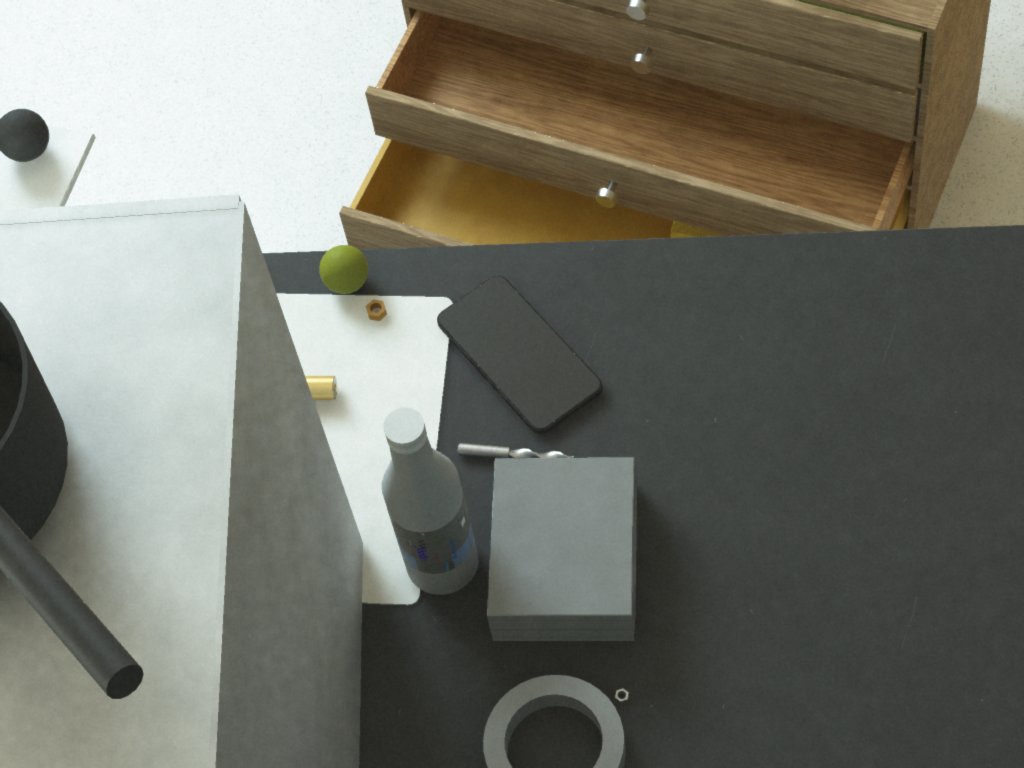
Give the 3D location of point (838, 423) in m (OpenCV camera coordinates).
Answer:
(0.272, 0.033, 1.875)

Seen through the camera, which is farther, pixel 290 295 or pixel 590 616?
pixel 290 295

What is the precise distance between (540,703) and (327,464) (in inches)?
10.14

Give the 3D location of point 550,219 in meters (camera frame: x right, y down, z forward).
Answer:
(0.049, -0.209, 2.864)

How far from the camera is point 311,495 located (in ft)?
5.31

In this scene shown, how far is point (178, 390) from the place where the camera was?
1.37m

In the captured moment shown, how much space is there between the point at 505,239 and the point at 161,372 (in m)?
1.51

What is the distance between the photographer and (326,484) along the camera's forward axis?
1689 mm

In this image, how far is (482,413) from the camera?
6.275 feet

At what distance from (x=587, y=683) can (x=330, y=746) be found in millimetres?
229

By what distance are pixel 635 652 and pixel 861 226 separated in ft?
3.09

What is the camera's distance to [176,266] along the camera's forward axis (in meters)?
1.41

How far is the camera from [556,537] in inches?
70.52

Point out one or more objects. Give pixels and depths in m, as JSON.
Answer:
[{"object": "phone", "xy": [519, 354], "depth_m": 1.926}]

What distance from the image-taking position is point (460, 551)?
1.78 metres

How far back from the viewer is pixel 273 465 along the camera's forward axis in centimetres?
147.5

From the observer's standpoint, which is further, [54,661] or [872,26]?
[872,26]

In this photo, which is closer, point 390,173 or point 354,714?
point 354,714
